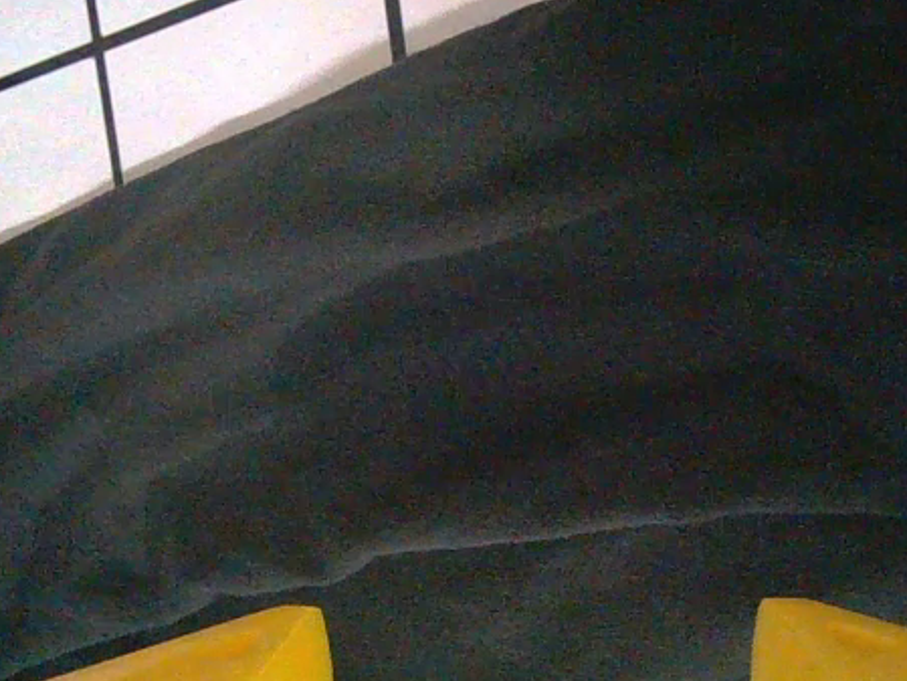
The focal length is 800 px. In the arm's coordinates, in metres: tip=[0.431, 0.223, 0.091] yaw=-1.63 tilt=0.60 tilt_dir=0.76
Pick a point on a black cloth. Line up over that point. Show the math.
Black cloth: pixel (722, 281)
Spot straight below the gripper: (698, 504)
Gap right in the image ≈ 0.005 m
Gap up in the image ≈ 0.042 m
Image right, in the arm's axes = (cos(yaw), sin(yaw)) = (cos(-1.63), sin(-1.63)) = (-0.059, -0.998)
Image up, in the arm's axes = (-sin(yaw), cos(yaw)) = (0.998, -0.059)
Move = gap right × image right + gap up × image up = 0.005 × (-0.059, -0.998) + 0.042 × (0.998, -0.059) = (0.042, -0.007) m
New position = tip + move = (0.431, 0.223) + (0.042, -0.007) = (0.473, 0.216) m
Length of the move = √(0.042² + (-0.007)²) = 0.043 m
Lined up already (within 0.02 m)? 0.043 ≥ 0.02, so no
